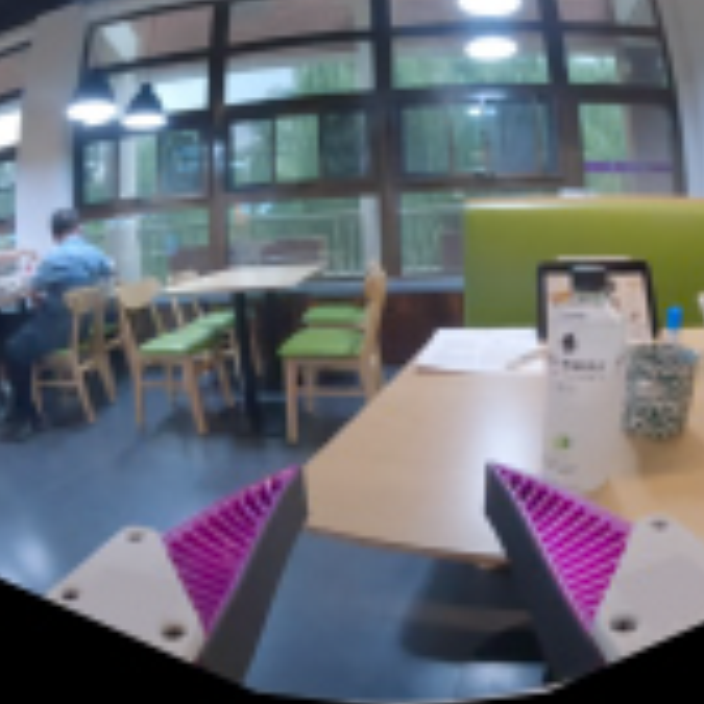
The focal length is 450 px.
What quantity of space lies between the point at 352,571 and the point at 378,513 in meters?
1.05

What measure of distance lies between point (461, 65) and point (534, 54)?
0.58m

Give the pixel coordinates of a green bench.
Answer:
(628,252)

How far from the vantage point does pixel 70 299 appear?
2.18 meters

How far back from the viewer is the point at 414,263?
3220mm

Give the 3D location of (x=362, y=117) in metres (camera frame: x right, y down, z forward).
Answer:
(0.043, -1.674, 2.969)

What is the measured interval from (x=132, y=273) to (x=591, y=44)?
4109 millimetres

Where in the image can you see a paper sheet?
[482,352]

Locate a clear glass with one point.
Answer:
[659, 393]

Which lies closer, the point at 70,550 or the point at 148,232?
the point at 70,550

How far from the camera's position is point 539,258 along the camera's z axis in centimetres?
134.1

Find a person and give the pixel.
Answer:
[75, 263]

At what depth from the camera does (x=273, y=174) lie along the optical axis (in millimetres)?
3160

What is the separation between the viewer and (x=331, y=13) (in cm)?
274.7

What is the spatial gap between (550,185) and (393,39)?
5.260 ft

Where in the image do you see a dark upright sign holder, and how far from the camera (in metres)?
[633,294], 0.797 metres

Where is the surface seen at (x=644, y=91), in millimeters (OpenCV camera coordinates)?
(2182, -1930, 2489)

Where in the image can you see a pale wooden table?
(498, 456)

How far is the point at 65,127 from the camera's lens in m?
2.85

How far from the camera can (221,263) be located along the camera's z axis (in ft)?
10.94

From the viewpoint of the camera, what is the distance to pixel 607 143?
269.4 centimetres

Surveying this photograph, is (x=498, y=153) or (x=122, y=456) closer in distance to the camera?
(x=122, y=456)

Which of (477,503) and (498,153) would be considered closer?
(477,503)
